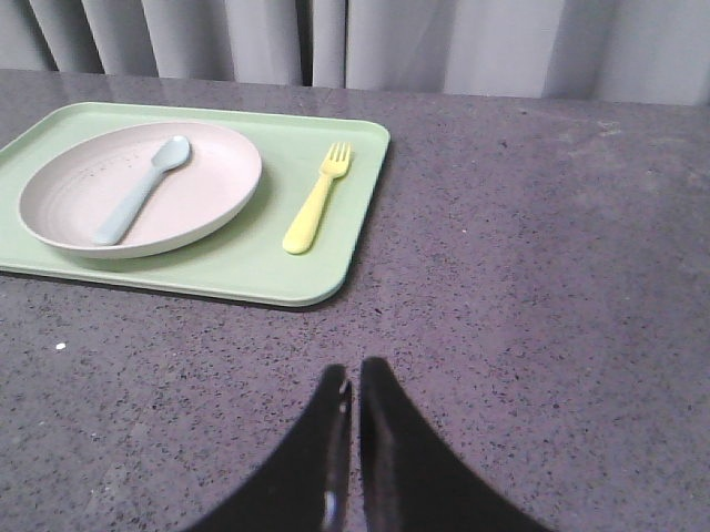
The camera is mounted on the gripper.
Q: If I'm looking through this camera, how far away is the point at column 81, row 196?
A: about 48.3 cm
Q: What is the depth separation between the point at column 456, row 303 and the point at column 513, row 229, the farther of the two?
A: about 6.0 cm
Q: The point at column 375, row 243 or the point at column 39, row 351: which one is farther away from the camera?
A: the point at column 375, row 243
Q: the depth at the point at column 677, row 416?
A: about 30.9 cm
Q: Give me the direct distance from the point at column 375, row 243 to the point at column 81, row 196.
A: about 26.4 cm
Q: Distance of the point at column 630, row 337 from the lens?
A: about 35.3 cm
